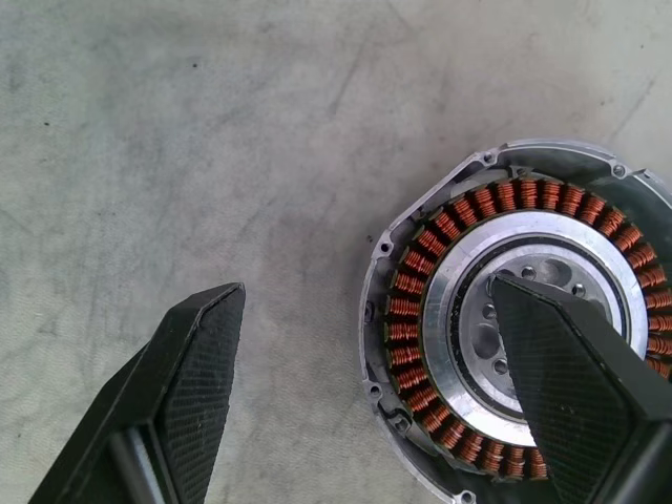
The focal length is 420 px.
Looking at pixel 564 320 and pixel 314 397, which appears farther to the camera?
pixel 314 397

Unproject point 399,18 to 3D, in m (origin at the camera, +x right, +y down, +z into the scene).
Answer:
(0.022, -0.072, 0.128)

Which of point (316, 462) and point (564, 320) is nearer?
point (564, 320)

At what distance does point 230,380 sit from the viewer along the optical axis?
92 millimetres

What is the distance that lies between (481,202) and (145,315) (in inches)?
3.91

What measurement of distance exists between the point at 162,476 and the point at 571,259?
10.6 centimetres

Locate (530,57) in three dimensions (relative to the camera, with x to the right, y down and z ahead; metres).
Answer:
(0.064, -0.061, 0.130)

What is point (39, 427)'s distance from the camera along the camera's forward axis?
116mm

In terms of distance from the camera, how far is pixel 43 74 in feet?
0.394

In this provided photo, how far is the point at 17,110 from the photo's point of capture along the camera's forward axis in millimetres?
119

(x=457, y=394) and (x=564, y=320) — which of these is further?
(x=457, y=394)

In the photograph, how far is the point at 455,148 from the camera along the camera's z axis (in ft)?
0.416

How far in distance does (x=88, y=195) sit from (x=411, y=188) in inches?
3.73

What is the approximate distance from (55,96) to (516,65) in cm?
14.0

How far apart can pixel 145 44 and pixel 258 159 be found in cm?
4.8

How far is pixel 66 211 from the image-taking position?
0.391ft

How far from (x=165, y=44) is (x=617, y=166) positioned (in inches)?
5.37

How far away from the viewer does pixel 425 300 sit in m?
0.109

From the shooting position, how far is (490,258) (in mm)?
110

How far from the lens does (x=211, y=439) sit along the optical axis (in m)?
0.078

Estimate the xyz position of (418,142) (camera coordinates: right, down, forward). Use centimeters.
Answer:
(2.7, -3.3, 12.6)
